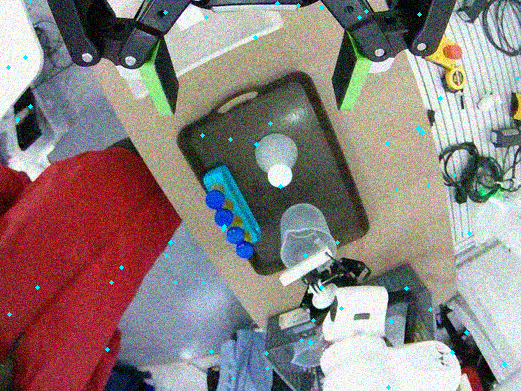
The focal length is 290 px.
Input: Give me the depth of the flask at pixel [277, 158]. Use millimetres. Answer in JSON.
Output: {"estimate_mm": 495}
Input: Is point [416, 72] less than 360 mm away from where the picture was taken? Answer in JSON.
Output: {"estimate": false}
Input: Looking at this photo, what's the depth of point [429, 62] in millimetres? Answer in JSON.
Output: {"estimate_mm": 638}
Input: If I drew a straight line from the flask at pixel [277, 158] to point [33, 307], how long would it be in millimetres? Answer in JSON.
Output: {"estimate_mm": 466}
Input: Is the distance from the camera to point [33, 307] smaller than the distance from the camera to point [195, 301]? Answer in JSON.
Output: {"estimate": true}
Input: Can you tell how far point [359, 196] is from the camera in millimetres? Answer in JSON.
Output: {"estimate_mm": 635}
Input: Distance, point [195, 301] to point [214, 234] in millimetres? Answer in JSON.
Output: {"estimate_mm": 1513}
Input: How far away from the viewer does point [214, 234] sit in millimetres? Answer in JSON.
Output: {"estimate_mm": 672}
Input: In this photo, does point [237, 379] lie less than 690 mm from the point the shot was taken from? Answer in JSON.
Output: {"estimate": false}
